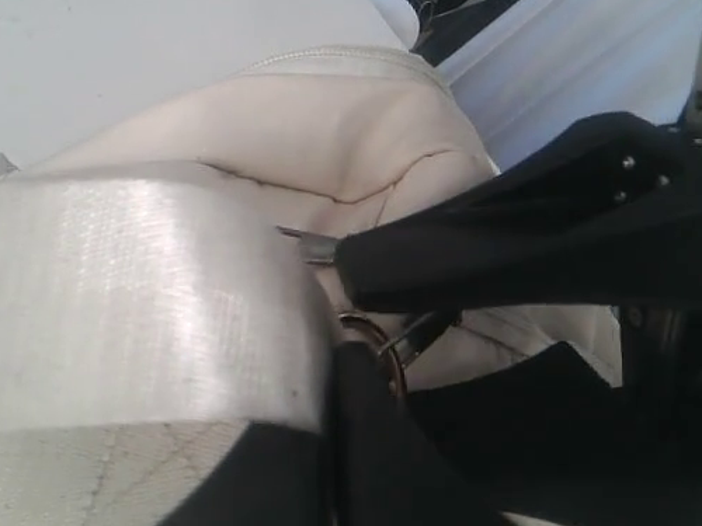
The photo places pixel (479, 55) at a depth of 2.5 m.
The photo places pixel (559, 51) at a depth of 2.4 m.
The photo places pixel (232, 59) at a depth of 0.5 m.
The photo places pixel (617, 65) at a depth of 2.2 m.
